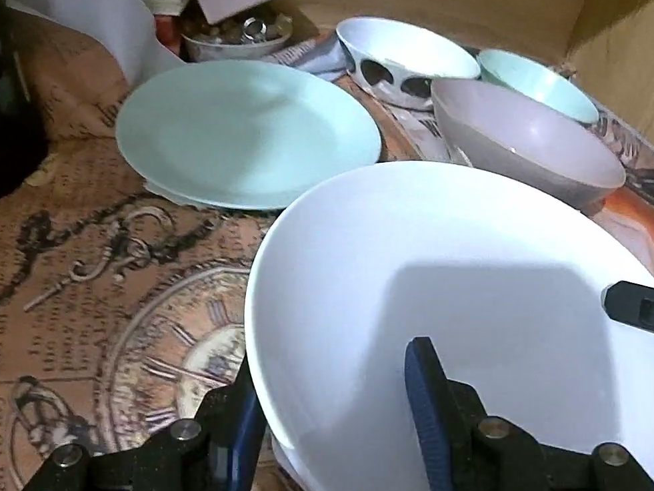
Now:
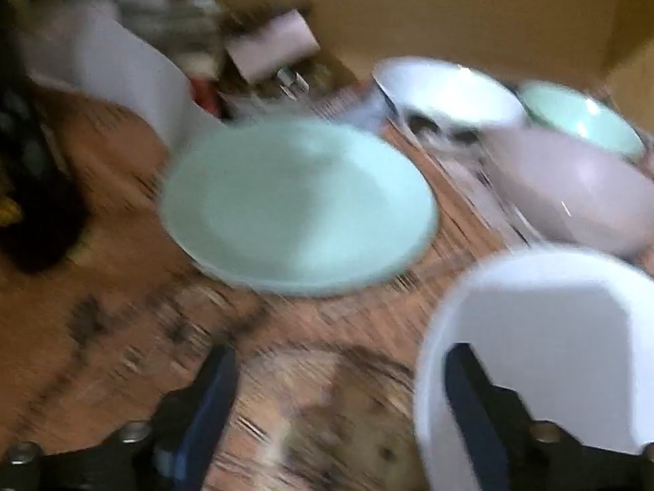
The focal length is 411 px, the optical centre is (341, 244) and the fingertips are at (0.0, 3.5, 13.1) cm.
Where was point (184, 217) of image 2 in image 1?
[138, 142]
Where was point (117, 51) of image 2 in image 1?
out of view
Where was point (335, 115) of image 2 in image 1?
[293, 61]
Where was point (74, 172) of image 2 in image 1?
[37, 99]
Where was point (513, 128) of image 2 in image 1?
[466, 81]
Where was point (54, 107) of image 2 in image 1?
[25, 37]
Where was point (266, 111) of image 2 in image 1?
[227, 53]
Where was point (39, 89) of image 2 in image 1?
[13, 17]
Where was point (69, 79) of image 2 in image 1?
[42, 10]
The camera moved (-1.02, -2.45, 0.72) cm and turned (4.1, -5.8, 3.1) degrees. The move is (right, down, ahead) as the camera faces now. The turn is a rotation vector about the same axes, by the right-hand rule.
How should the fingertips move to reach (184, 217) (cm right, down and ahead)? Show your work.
Match in image 1: (138, 142)
Lens distortion: too large to triangulate
Depth by eye ≈ 24.3 cm
Right of the camera ≈ -9.8 cm
Down from the camera ≈ -1.7 cm
From the fingertips = (right, down, depth) − fingertips = (-9.8, -1.7, 24.3) − (0.0, 3.5, 13.1) = (-9.8, -5.2, 11.2) cm
If I closed now, would that point be between the fingertips? no
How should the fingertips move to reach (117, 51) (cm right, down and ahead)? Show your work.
Match in image 1: out of view, so can't triangulate
Depth by eye ≈ 23.1 cm
Right of the camera ≈ -15.6 cm
Down from the camera ≈ -13.4 cm
From the fingertips = (right, down, depth) − fingertips = (-15.6, -13.4, 23.1) − (0.0, 3.5, 13.1) = (-15.6, -16.9, 10.0) cm
If I closed now, would that point be between the fingertips? no
